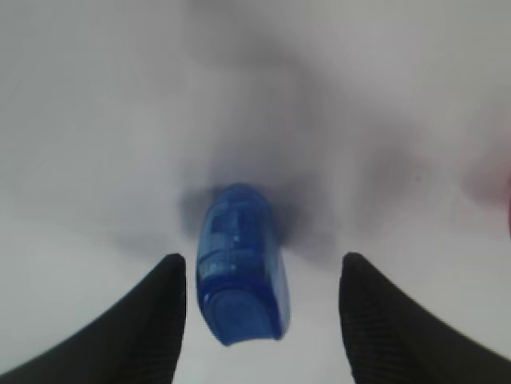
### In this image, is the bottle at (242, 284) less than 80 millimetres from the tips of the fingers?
yep

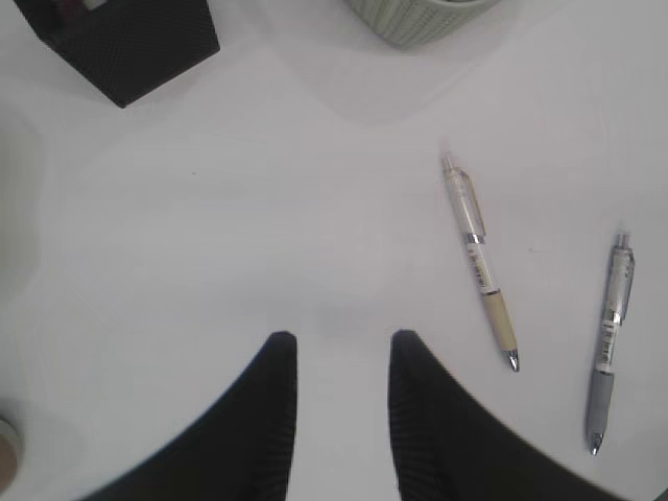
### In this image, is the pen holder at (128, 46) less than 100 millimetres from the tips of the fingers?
nope

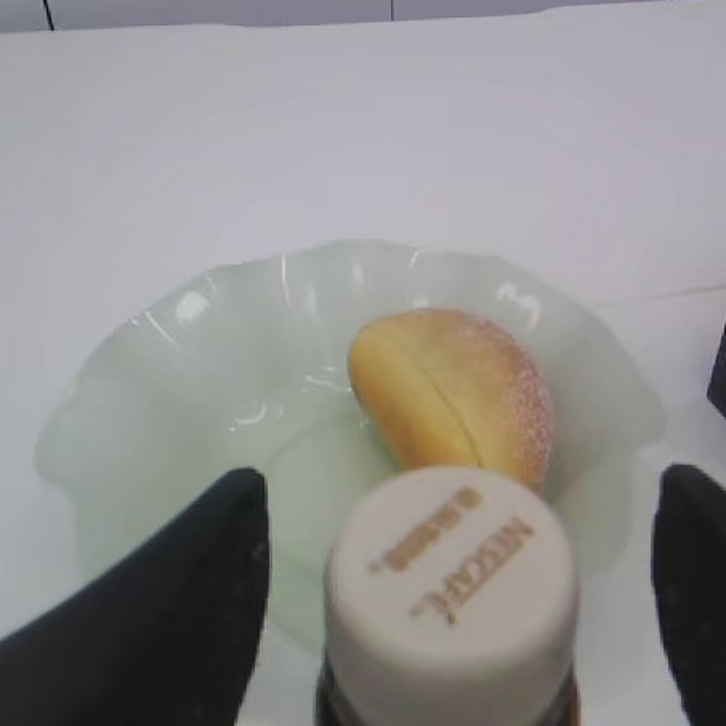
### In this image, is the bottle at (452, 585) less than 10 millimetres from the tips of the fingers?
nope

